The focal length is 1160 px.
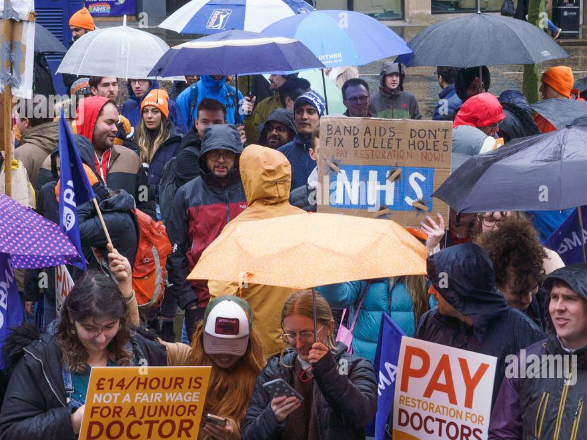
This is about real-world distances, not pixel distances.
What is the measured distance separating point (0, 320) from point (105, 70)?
4.46m

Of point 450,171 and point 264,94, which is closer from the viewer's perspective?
point 450,171

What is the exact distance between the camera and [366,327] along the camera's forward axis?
568cm

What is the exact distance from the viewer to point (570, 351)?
420cm

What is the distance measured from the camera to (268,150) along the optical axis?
20.3 feet

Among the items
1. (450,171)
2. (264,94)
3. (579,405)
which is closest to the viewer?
(579,405)

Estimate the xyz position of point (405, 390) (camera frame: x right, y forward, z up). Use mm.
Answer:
(457, 4731, -697)

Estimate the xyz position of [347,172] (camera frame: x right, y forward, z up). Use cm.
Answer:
(28, 596, 25)

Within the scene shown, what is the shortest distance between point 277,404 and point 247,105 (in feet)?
17.3

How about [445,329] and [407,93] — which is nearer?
[445,329]

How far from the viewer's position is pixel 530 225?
547 cm

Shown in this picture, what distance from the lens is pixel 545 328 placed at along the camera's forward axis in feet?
16.5

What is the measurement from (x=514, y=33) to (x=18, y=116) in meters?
3.89

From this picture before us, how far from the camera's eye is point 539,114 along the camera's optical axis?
8.15m

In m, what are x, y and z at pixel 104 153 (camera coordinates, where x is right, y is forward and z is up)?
(-1.27, 7.87, 0.45)

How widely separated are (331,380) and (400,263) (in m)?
0.55

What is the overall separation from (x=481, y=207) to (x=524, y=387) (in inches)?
31.6

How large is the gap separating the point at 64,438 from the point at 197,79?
673 cm

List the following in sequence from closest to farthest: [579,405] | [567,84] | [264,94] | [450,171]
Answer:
[579,405]
[450,171]
[567,84]
[264,94]

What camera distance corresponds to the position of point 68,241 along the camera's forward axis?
5.26 metres

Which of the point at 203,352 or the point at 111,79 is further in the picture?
the point at 111,79

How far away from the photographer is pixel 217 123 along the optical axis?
804 centimetres

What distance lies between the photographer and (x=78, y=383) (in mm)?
4837
